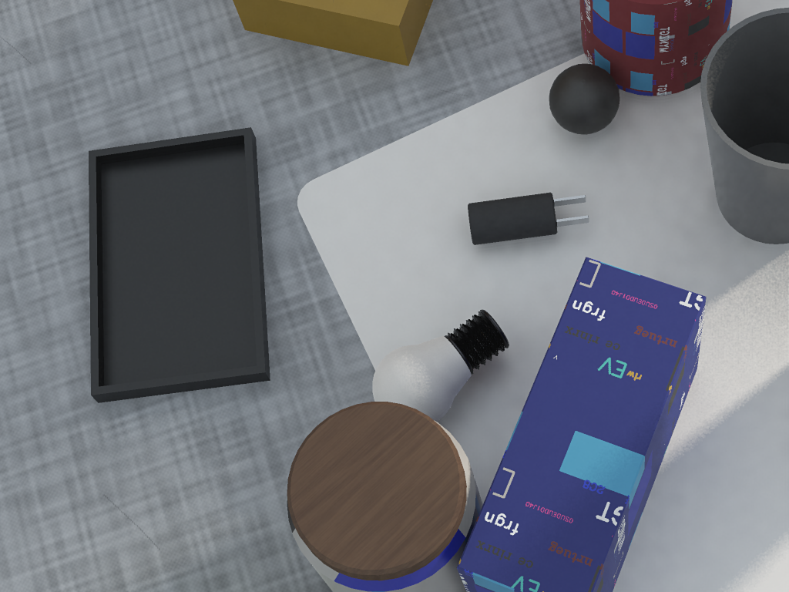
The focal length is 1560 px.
Between the plug seen at (518, 217) and the jar seen at (383, 501), what's closest to the camera?
[A] the jar
[B] the plug
[A] the jar
Can you tell how far the ball seen at (584, 99) is from the camera?
[A] 451 mm
[B] 235 mm
[C] 865 mm
[C] 865 mm
Need depth of the spot at pixel (366, 463) from the camera.
[A] 384 mm
[B] 721 mm
[C] 204 mm
[D] 1356 mm
[B] 721 mm
what's the real distance the tray seen at (176, 267) to the plug seen at (518, 217)
[A] 199 mm
[B] 93 mm
[A] 199 mm
distance from camera to the tray seen at (176, 267)?
[A] 582 mm
[B] 897 mm
[C] 377 mm
[B] 897 mm
Can you tell how far the spot at pixel (495, 370) is from the camera?
[A] 850 mm
[B] 351 mm
[C] 225 mm
[D] 546 mm
[A] 850 mm
How far is the spot at pixel (159, 318) from where the picture was taken?
[A] 1730 mm
[B] 886 mm
[C] 454 mm
[B] 886 mm
What is the true 3D distance from the ball seen at (584, 99) to the jar seen at (383, 501)?
[A] 157 mm
[B] 484 mm
[C] 850 mm
[D] 276 mm
[D] 276 mm
